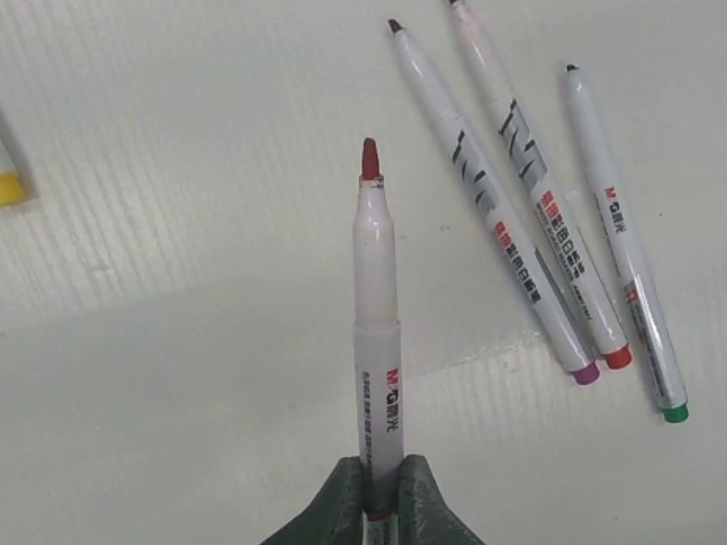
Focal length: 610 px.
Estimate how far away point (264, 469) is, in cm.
21.2
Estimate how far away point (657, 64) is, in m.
0.193
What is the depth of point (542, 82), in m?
0.189
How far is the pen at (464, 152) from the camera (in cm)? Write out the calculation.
Physical span ≈ 13.1 cm
Edge pixels: (392, 20), (590, 383)
Span in pixels = √((590 − 392)² + (383 − 20)²) = 413 px
Depth = focal length × physical span ÷ span in pixels = 610 × 13.1 ÷ 413 = 19.3 cm
